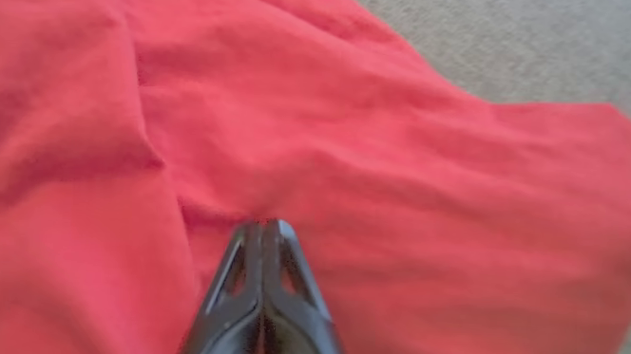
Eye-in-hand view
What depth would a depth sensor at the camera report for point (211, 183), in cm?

Approx. 11.4 cm.

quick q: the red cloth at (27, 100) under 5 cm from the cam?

No.

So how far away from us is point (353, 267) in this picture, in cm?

Approx. 10.9 cm.

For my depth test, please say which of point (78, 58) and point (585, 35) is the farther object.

Point (585, 35).

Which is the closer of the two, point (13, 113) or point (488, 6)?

Point (13, 113).

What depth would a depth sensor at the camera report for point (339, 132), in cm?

Approx. 12.4 cm.

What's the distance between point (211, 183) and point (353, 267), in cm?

Approx. 4.0 cm.

